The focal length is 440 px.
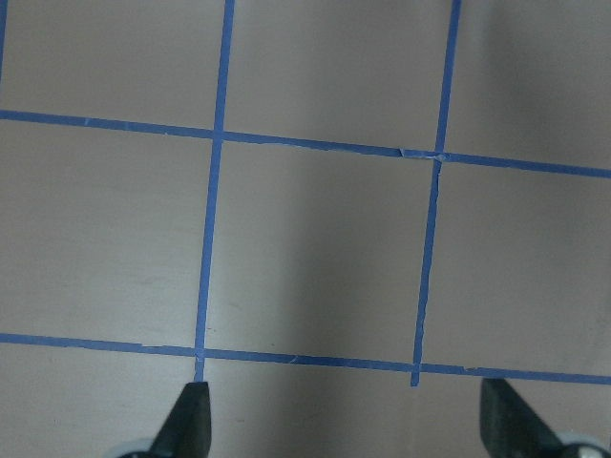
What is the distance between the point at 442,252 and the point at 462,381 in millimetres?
150

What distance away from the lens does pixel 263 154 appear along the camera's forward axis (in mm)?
487

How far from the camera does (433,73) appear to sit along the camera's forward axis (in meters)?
0.493

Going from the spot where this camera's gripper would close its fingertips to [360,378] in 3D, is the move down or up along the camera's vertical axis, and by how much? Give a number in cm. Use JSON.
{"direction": "down", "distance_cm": 10.9}

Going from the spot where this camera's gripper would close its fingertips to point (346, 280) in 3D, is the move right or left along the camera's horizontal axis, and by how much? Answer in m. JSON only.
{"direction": "right", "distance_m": 0.030}

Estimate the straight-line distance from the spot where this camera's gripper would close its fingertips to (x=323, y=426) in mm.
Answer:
376

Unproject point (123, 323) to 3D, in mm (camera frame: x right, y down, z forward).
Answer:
(-202, 102, 485)

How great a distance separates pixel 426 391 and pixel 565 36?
433 millimetres

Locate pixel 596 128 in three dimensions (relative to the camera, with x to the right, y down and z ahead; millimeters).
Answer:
(329, -117, 504)

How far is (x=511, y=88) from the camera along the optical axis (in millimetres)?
498

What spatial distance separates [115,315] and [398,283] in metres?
0.314

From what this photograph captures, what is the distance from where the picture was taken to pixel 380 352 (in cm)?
50.0

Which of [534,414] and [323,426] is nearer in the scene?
[534,414]

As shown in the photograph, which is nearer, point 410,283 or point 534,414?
point 534,414

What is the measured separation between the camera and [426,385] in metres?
0.504

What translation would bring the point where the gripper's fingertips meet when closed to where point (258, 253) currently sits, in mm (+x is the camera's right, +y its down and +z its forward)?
(-68, -32, 330)

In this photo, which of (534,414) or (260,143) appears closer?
(534,414)

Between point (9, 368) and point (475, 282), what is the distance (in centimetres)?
52.5

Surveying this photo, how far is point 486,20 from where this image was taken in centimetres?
49.4

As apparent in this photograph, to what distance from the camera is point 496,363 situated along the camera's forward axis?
50.7 centimetres

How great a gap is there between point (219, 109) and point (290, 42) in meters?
0.107

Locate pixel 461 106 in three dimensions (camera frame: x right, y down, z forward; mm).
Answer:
(172, -139, 496)

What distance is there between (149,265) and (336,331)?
8.63 inches

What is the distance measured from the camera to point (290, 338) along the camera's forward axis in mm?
495

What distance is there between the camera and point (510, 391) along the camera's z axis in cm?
13.3
